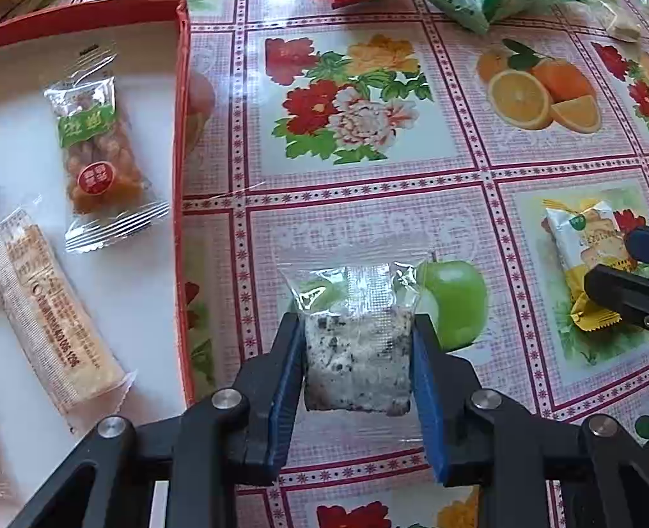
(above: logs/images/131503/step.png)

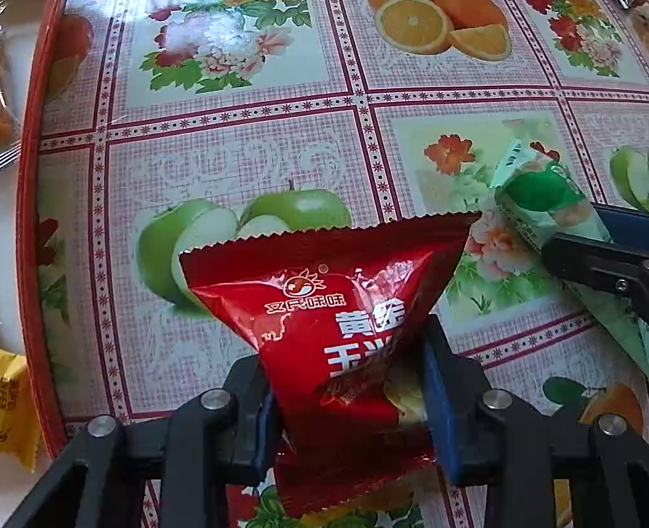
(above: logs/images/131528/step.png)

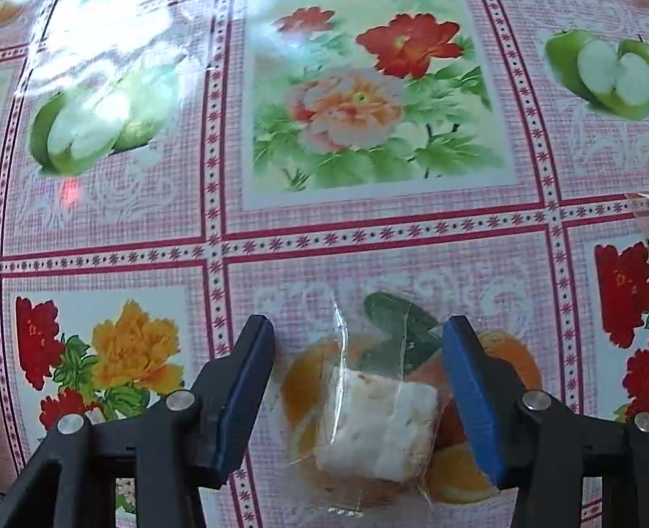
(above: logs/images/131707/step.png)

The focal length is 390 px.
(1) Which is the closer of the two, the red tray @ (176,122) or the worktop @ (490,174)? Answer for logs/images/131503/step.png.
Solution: red tray
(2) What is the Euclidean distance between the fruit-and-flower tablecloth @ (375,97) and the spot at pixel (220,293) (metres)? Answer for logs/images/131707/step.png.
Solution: 0.082
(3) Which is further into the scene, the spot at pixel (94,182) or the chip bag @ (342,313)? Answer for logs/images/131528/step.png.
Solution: spot at pixel (94,182)
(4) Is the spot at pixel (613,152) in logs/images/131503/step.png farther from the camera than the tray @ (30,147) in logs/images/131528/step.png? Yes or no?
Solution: yes
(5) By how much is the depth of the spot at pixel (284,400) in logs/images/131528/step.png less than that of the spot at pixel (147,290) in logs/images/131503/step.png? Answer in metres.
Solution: 0.060
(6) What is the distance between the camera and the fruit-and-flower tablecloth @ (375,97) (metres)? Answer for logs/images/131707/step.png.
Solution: 0.125
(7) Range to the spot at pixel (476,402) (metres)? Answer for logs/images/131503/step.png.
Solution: 0.078
